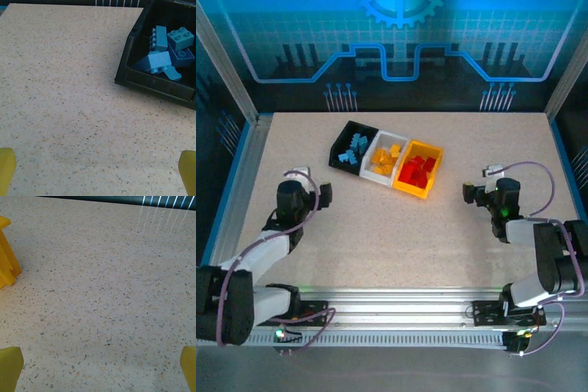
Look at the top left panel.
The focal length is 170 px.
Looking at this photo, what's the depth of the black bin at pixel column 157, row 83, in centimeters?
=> 23 centimeters
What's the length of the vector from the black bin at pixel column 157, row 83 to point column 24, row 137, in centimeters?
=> 19 centimeters
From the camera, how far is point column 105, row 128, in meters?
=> 0.23 meters
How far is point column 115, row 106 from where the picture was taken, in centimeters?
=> 25 centimeters
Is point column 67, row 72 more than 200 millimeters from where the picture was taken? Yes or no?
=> Yes
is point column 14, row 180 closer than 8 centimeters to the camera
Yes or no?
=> No
